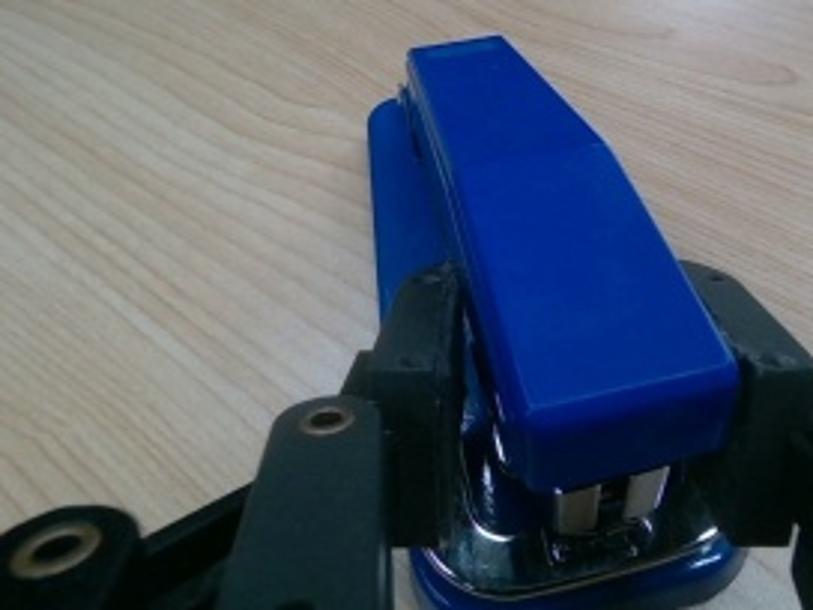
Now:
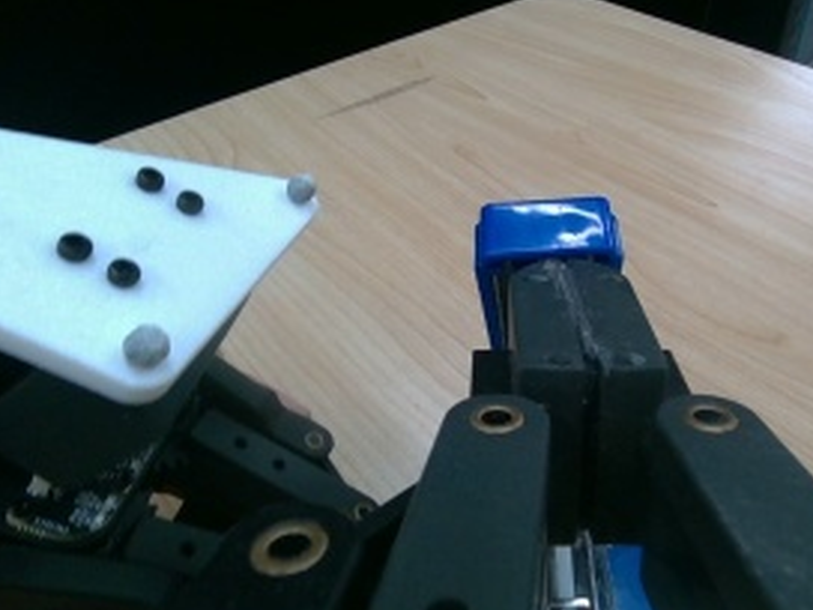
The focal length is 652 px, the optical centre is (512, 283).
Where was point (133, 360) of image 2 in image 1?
moved
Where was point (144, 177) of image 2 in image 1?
moved
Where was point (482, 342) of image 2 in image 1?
[287, 80]
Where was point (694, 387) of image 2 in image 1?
[566, 92]
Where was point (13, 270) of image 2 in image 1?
out of view
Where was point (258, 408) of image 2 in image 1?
moved
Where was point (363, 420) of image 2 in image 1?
[120, 184]
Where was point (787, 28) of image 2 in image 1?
out of view
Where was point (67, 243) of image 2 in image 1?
moved
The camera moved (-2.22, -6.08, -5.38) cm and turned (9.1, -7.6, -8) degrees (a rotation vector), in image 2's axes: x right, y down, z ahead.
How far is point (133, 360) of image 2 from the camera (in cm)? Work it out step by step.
Same point in image 1: it moved, so can't triangulate
Estimated depth ≈ 8.1 cm
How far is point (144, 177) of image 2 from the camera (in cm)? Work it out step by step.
Same point in image 1: it moved, so can't triangulate
Estimated depth ≈ 10.2 cm
